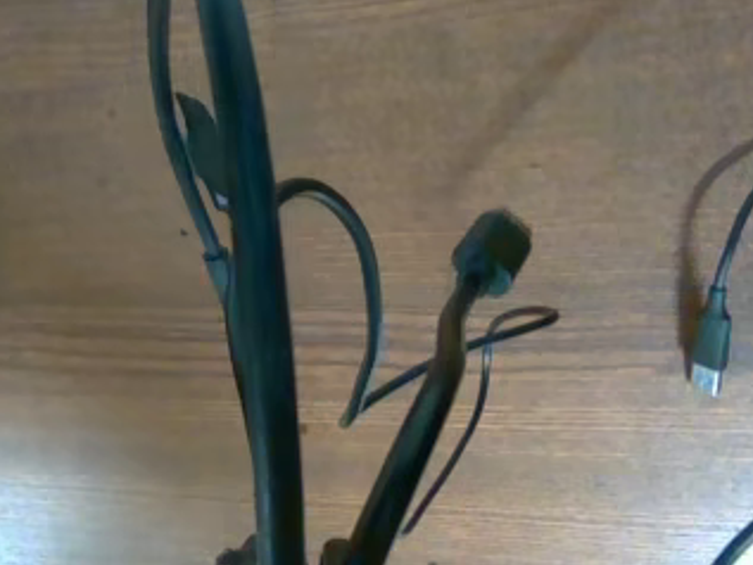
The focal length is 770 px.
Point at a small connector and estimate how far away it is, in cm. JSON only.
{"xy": [711, 343], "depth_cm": 34.3}
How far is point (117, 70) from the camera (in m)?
0.417
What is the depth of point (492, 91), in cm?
36.3
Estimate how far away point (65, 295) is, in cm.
43.8
